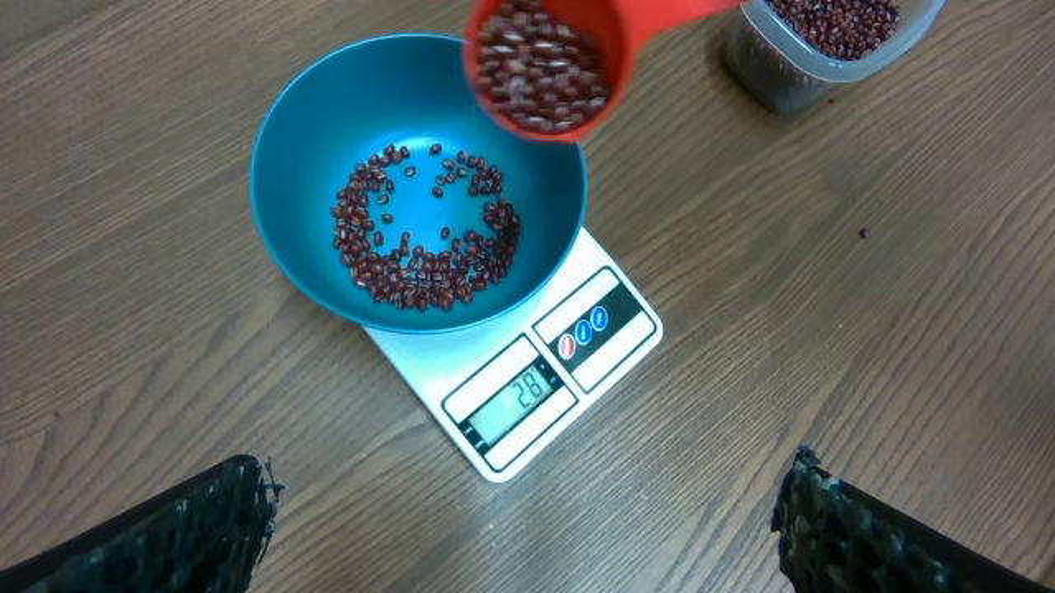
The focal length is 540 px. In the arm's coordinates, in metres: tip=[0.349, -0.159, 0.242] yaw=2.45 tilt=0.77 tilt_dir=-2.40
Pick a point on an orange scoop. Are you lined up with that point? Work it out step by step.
Orange scoop: pixel (620, 23)
Where the gripper would land if it went straight down: (475, 473)
Offset right in the image ≈ 0.037 m
Offset up in the image ≈ 0.149 m
Image right, in the arm's axes = (cos(yaw), sin(yaw)) = (cos(2.45), sin(2.45)) = (-0.770, 0.638)
Image up, in the arm's axes = (-sin(yaw), cos(yaw)) = (-0.638, -0.770)
Move = offset right · image right + offset up · image up = 0.037 · (-0.770, 0.638) + 0.149 · (-0.638, -0.770) = (-0.124, -0.091) m
Target = tip + move = (0.349, -0.159) + (-0.124, -0.091) = (0.225, -0.250) m
Distance to move = √((-0.124)² + (-0.091)²) = 0.154 m
Lined up (within 0.02 m)? 0.154 ≥ 0.02, so no
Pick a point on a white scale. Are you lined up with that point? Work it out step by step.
White scale: pixel (506, 378)
Where the gripper would land if it went straight down: (475, 473)
Offset right in the image ≈ 0.016 m
Offset up in the image ≈ 0.056 m
Image right, in the arm's axes = (cos(yaw), sin(yaw)) = (cos(2.45), sin(2.45)) = (-0.770, 0.638)
Image up, in the arm's axes = (-sin(yaw), cos(yaw)) = (-0.638, -0.770)
Move = offset right · image right + offset up · image up = 0.016 · (-0.770, 0.638) + 0.056 · (-0.638, -0.770) = (-0.048, -0.033) m
Target = tip + move = (0.349, -0.159) + (-0.048, -0.033) = (0.301, -0.192) m
Distance to move = √((-0.048)² + (-0.033)²) = 0.058 m
Lined up (within 0.02 m)? 0.058 ≥ 0.02, so no
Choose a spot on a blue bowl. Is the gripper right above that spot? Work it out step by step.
Blue bowl: pixel (383, 93)
Where the gripper would land if it went straight down: (475, 473)
Offset right in the image ≈ -0.063 m
Offset up in the image ≈ 0.210 m
Image right, in the arm's axes = (cos(yaw), sin(yaw)) = (cos(2.45), sin(2.45)) = (-0.770, 0.638)
Image up, in the arm's axes = (-sin(yaw), cos(yaw)) = (-0.638, -0.770)
Move = offset right · image right + offset up · image up = -0.063 · (-0.770, 0.638) + 0.210 · (-0.638, -0.770) = (-0.085, -0.202) m
Target = tip + move = (0.349, -0.159) + (-0.085, -0.202) = (0.264, -0.361) m
Distance to move = √((-0.085)² + (-0.202)²) = 0.219 m
Lined up (within 0.02 m)? 0.219 ≥ 0.02, so no
